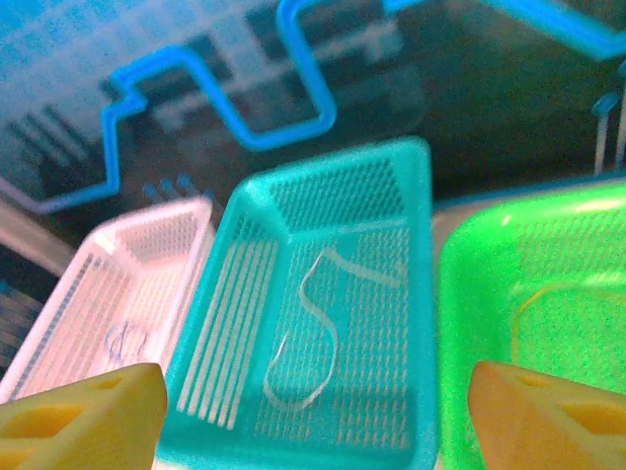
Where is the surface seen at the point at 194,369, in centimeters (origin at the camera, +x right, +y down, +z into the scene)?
(-12.3, 14.0, 41.1)

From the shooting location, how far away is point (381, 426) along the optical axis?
1.232 ft

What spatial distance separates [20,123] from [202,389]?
451 mm

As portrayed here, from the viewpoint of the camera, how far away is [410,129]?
0.451 m

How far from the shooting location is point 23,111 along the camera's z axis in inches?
20.75

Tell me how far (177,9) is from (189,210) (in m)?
0.268

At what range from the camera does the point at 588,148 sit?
17.01 inches

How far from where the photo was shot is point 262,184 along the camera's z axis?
1.748 ft

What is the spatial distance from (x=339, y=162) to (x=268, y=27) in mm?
169

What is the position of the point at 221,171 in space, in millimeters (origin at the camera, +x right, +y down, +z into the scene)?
(-129, -89, 557)

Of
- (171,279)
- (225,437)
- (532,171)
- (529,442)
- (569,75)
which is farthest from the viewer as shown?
(171,279)

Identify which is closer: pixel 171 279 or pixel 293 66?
pixel 293 66

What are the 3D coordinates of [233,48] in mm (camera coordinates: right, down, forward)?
(-82, -194, 409)

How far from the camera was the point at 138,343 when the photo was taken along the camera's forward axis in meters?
0.585

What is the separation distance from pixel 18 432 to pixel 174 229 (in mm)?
567

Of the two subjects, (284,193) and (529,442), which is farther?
(284,193)

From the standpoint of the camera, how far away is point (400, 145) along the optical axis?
0.451m

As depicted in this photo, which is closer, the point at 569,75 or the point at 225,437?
the point at 569,75

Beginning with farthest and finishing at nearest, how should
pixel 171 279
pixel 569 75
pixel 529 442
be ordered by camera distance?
pixel 171 279 → pixel 569 75 → pixel 529 442

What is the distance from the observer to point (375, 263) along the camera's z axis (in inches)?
19.37

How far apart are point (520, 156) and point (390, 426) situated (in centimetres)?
32.8

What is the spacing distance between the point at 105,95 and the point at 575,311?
0.565 metres

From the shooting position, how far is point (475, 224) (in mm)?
359
